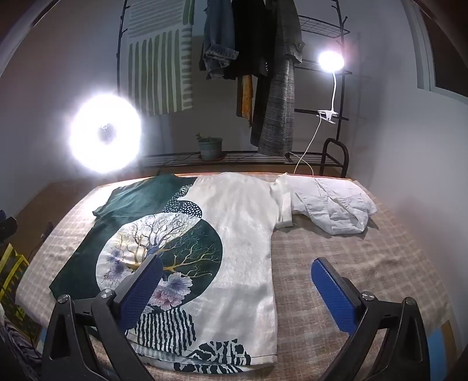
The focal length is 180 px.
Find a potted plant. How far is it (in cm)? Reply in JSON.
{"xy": [210, 146], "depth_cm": 103.7}
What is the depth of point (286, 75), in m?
0.647
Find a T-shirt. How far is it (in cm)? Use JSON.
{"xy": [208, 318], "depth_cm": 20.6}
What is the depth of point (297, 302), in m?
0.220
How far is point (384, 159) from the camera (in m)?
0.938
